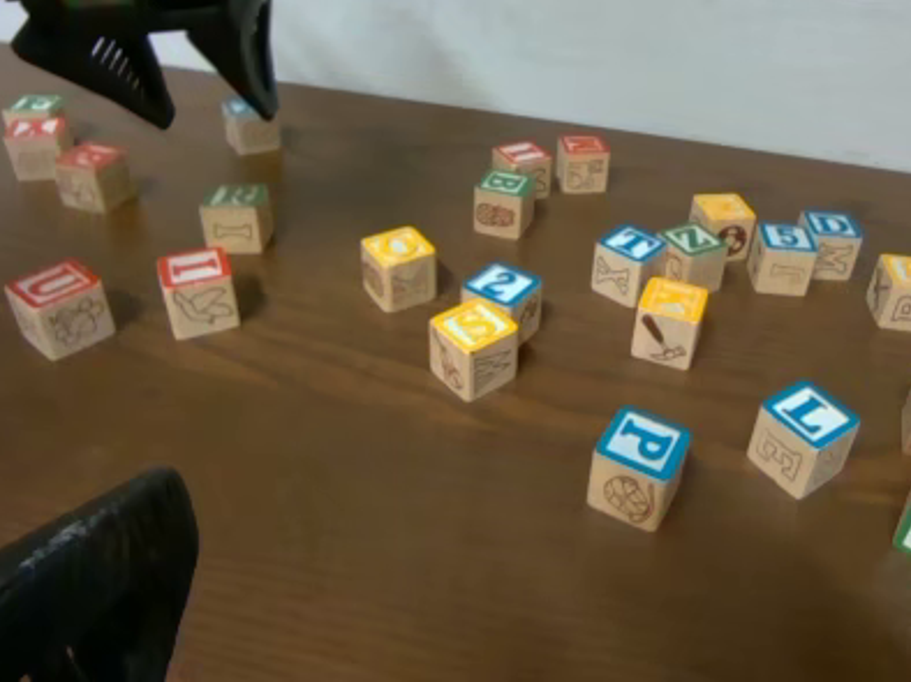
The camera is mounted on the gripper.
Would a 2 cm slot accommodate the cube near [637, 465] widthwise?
no

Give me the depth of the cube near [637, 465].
27.9 cm

